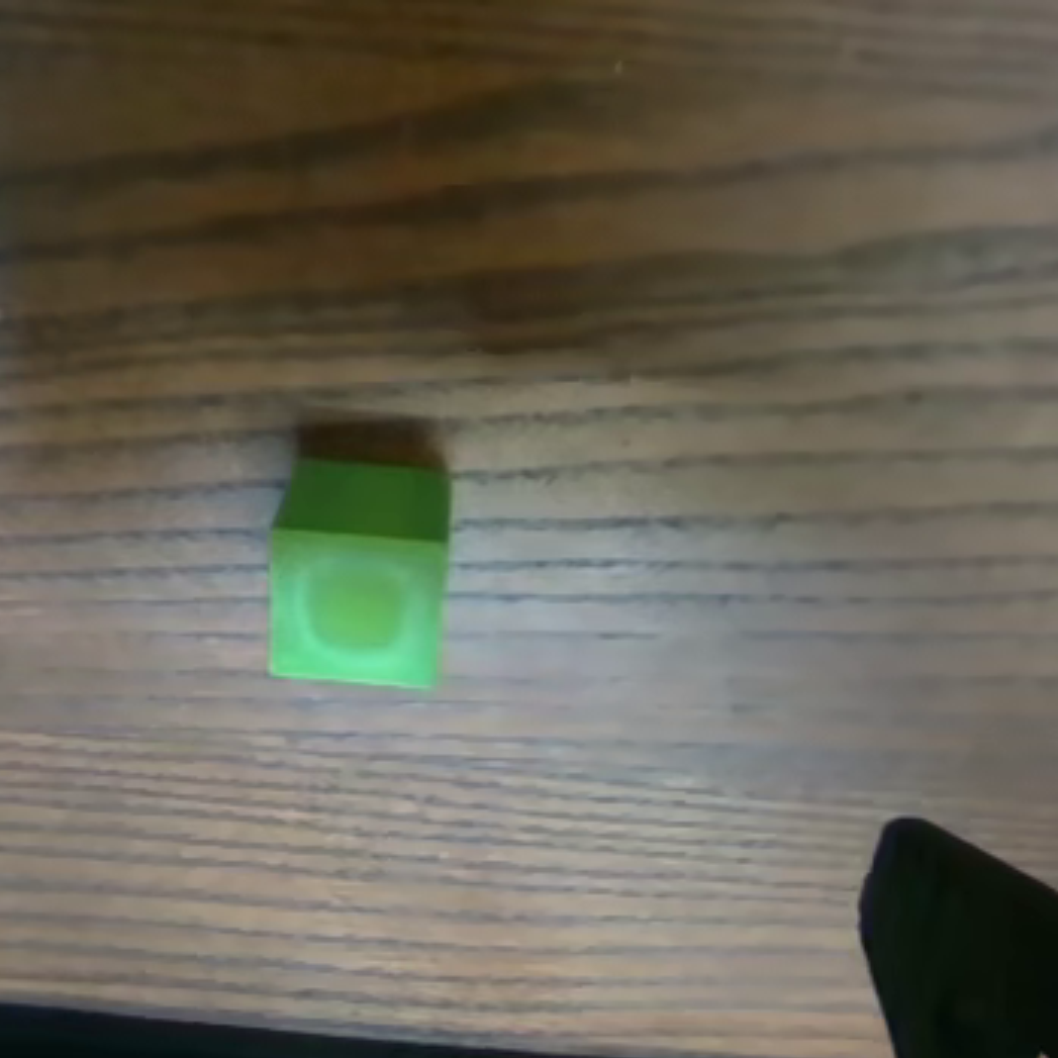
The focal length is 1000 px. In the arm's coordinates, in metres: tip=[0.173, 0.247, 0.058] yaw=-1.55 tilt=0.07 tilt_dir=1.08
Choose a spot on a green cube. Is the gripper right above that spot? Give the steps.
Green cube: at (362, 577)
Spot straight below the gripper: (414, 609)
Error right in the image ≈ -0.007 m
Error up in the image ≈ 0.004 m
Image right, in the arm's axes = (cos(yaw), sin(yaw)) = (cos(-1.55), sin(-1.55)) = (0.021, -1.000)
Image up, in the arm's axes = (-sin(yaw), cos(yaw)) = (1.000, 0.021)
Move = error right × image right + error up × image up = -0.007 × (0.021, -1.000) + 0.004 × (1.000, 0.021) = (0.004, 0.007) m
Goal = tip + move = (0.173, 0.247) + (0.004, 0.007) = (0.177, 0.254) m
Distance to move = √(0.004² + 0.007²) = 0.008 m
Lined up (within 0.02 m)? 0.008 < 0.02, so yes
